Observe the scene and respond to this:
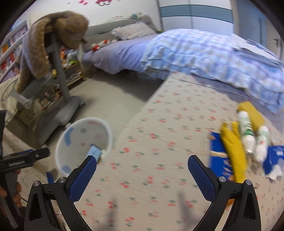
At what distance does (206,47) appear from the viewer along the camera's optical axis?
10.60 inches

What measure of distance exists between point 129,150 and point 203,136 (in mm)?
154

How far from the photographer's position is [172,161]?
18.3 centimetres

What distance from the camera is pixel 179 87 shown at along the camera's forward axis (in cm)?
32.3

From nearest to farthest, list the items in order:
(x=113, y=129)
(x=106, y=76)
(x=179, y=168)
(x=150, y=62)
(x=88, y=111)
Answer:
(x=179, y=168) < (x=150, y=62) < (x=113, y=129) < (x=88, y=111) < (x=106, y=76)

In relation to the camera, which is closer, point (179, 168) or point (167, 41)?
point (179, 168)

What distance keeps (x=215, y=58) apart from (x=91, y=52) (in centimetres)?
133.7

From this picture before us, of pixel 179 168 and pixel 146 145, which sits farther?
pixel 146 145

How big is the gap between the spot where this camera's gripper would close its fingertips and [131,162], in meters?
0.07

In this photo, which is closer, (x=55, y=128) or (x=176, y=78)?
(x=176, y=78)

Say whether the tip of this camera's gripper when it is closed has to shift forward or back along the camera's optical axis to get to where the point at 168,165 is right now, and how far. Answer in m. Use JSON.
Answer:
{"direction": "forward", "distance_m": 0.050}

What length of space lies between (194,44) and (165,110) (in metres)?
0.31

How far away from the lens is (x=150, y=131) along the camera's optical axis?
0.23 meters

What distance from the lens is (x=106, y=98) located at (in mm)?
922

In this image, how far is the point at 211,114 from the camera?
236 millimetres

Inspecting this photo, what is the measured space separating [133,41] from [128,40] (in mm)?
341

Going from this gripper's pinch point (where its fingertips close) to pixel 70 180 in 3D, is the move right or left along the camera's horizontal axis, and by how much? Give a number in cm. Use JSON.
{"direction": "left", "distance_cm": 5.6}

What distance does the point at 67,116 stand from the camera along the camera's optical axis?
719 mm

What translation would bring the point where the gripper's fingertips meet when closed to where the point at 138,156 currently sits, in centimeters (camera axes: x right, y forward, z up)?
(-1.0, 7.0, -2.3)

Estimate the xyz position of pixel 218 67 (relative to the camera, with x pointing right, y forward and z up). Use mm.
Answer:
(244, 253, 183)

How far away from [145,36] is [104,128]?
5.577 ft

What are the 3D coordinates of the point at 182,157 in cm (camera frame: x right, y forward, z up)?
(7.2, 18.3, -6.0)

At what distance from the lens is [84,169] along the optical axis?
82 mm

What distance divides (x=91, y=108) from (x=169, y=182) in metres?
0.90

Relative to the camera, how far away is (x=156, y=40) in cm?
41.0

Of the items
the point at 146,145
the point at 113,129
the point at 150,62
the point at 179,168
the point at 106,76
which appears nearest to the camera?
the point at 179,168

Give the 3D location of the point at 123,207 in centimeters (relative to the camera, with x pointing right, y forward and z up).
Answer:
(-3.1, 14.1, -13.4)
